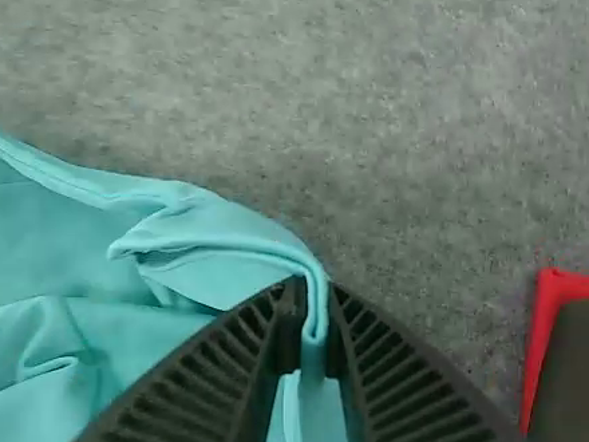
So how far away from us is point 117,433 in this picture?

Roughly 8.9 cm.

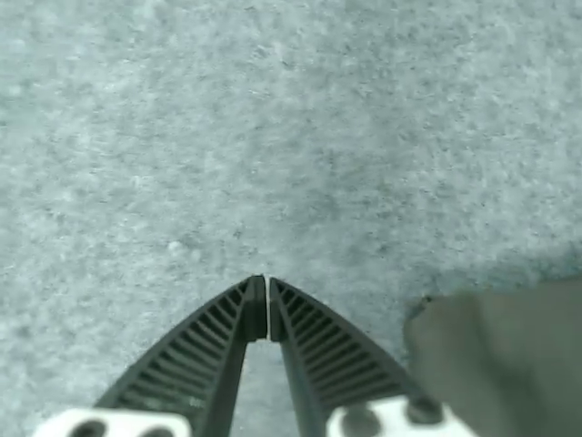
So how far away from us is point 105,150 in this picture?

Roughly 19.1 cm.

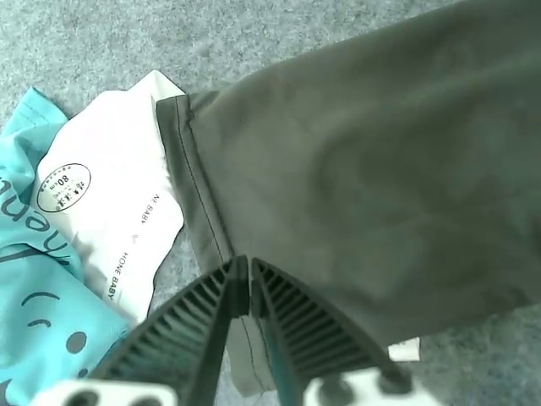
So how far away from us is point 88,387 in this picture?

Roughly 7.3 cm.

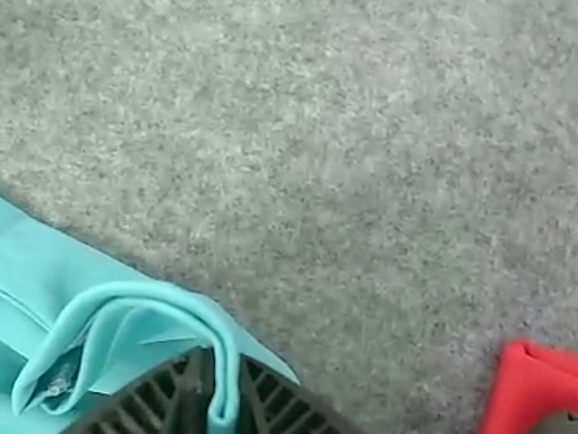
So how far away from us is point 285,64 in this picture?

Roughly 26.7 cm.

